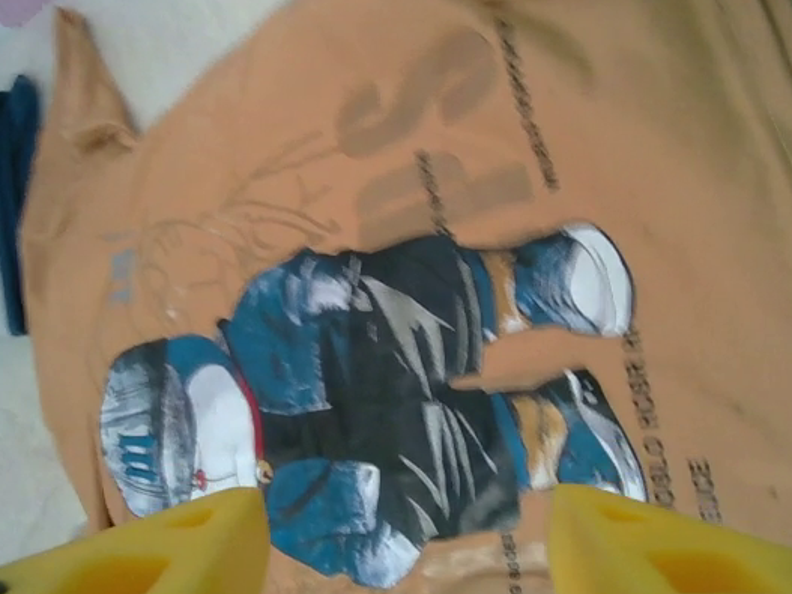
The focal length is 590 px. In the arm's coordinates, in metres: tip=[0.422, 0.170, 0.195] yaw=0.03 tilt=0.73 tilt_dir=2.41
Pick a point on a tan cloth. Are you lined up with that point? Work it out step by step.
Tan cloth: pixel (618, 80)
Spot straight below the gripper: (640, 384)
Error right in the image ≈ -0.005 m
Error up in the image ≈ 0.127 m
Image right, in the arm's axes = (cos(yaw), sin(yaw)) = (cos(0.03), sin(0.03)) = (1.000, 0.030)
Image up, in the arm's axes = (-sin(yaw), cos(yaw)) = (-0.030, 1.000)
Move = error right × image right + error up × image up = -0.005 × (1.000, 0.030) + 0.127 × (-0.030, 1.000) = (-0.009, 0.127) m
Goal = tip + move = (0.422, 0.170) + (-0.009, 0.127) = (0.413, 0.297) m
Distance to move = √((-0.009)² + 0.127²) = 0.127 m
Lined up (within 0.02 m)? 0.127 ≥ 0.02, so no
